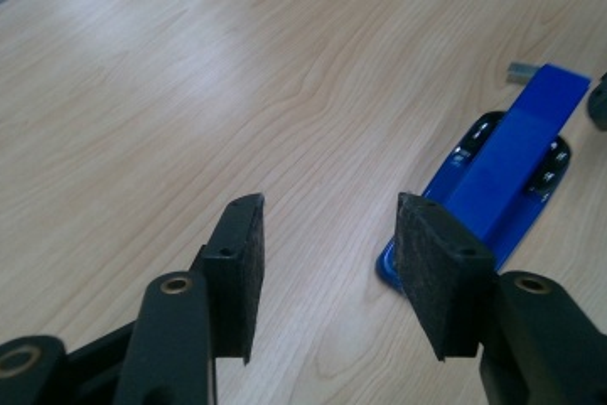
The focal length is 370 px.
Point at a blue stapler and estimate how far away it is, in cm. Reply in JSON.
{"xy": [493, 183], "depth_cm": 16.9}
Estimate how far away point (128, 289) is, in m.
0.201
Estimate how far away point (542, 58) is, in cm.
26.6
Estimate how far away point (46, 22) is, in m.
0.351
